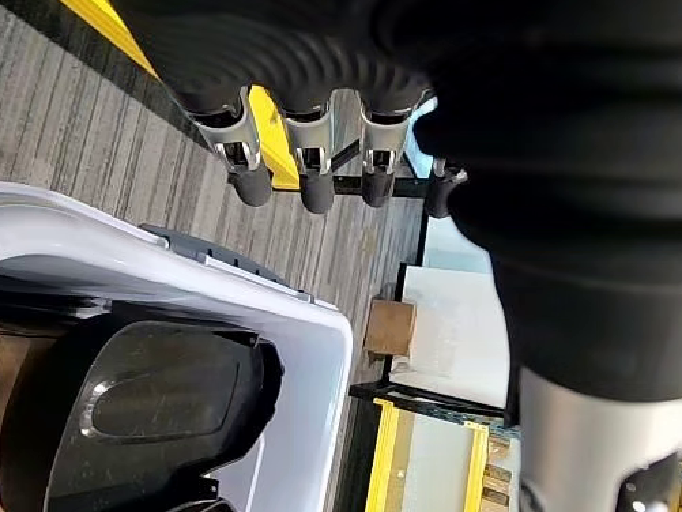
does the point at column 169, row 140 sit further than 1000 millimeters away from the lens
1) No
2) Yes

1

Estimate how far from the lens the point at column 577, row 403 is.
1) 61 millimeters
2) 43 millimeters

1

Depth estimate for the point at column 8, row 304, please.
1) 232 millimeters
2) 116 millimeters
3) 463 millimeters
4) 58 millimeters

1

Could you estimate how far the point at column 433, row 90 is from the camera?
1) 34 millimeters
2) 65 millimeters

2

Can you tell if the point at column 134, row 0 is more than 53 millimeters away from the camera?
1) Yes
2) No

1

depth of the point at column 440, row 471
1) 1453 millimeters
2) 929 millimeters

1

